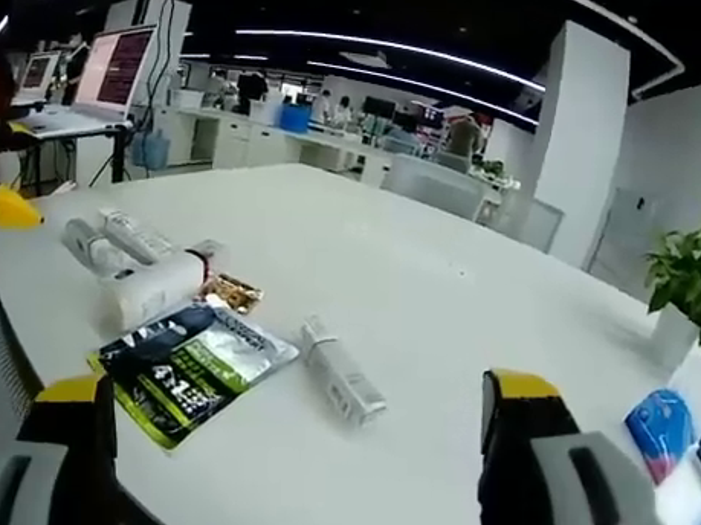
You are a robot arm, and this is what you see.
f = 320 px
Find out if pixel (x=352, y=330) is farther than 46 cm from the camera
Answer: Nope.
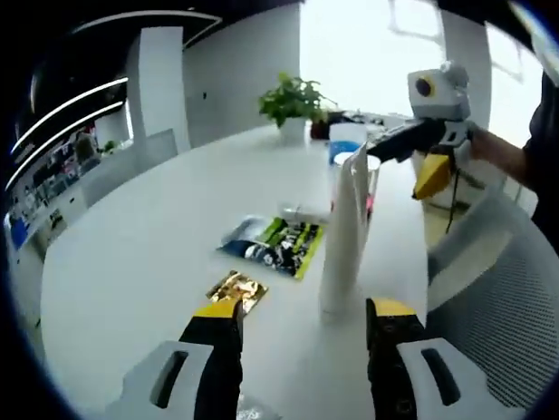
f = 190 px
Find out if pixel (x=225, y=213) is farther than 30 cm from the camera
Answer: Yep.
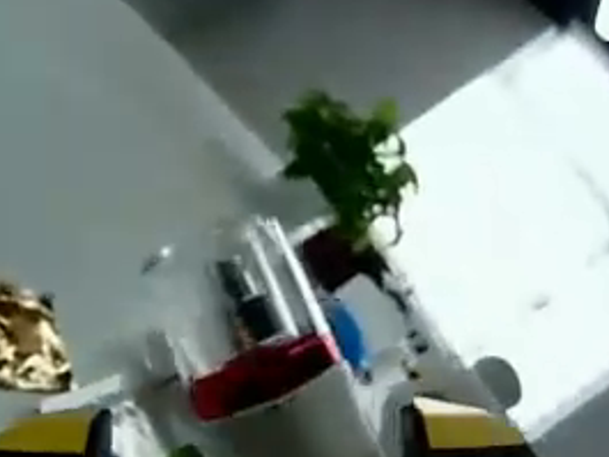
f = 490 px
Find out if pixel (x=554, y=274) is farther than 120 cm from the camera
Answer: Yep.
